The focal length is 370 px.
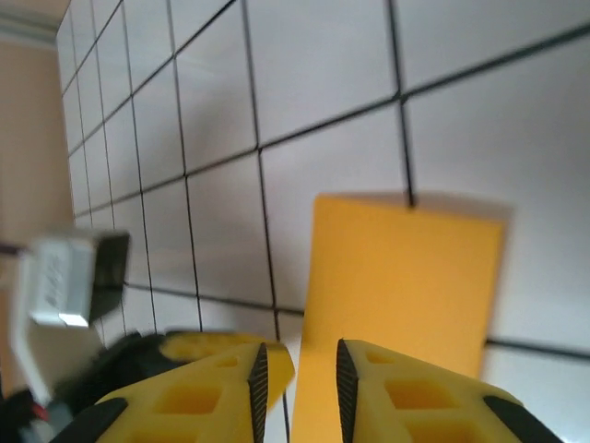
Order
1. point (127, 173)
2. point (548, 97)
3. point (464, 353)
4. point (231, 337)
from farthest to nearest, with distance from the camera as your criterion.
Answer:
point (127, 173), point (231, 337), point (464, 353), point (548, 97)

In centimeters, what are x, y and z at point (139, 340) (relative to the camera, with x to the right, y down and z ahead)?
(-8.2, 6.0, 19.1)

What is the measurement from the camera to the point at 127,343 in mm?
189

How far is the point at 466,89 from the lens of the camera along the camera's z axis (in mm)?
134

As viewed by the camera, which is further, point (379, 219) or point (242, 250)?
point (242, 250)

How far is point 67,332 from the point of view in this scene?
171 mm

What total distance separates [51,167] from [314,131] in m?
0.592

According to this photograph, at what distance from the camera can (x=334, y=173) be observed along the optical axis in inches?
7.22

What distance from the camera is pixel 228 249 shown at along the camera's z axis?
26.1cm

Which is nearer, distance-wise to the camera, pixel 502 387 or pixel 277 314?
pixel 502 387

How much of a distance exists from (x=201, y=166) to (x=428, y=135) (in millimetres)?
183

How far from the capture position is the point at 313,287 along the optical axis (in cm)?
20.0

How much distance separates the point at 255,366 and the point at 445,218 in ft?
0.331

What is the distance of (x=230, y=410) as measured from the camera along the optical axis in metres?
0.061

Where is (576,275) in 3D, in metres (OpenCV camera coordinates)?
(0.089, 0.016, 0.114)

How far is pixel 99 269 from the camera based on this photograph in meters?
0.161
